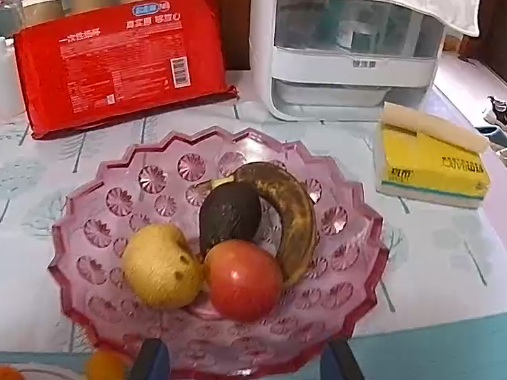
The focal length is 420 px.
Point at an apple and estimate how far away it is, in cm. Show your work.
Position in the image: (242, 280)
Opposite edges: (240, 240), (247, 322)
Size in the image = sqrt((247 - 240)^2 + (322 - 240)^2) = 82 px
Real size ≈ 6.4 cm
Depth = focal length * real size / size in the image = 420 * 6.4 / 82 = 32.8 cm
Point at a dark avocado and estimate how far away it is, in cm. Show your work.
Position in the image: (229, 217)
Opposite edges: (198, 219), (261, 219)
Size in the image = 261 - 198 = 63 px
Real size ≈ 5.7 cm
Depth = focal length * real size / size in the image = 420 * 5.7 / 63 = 38.0 cm
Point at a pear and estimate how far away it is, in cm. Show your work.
Position in the image: (162, 264)
Opposite edges: (138, 230), (183, 306)
Size in the image = sqrt((183 - 138)^2 + (306 - 230)^2) = 88 px
Real size ≈ 7.2 cm
Depth = focal length * real size / size in the image = 420 * 7.2 / 88 = 34.4 cm
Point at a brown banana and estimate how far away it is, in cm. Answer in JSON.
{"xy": [288, 213], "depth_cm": 37.7}
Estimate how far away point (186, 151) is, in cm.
42.8
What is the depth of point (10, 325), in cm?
34.3
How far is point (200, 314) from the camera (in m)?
0.36
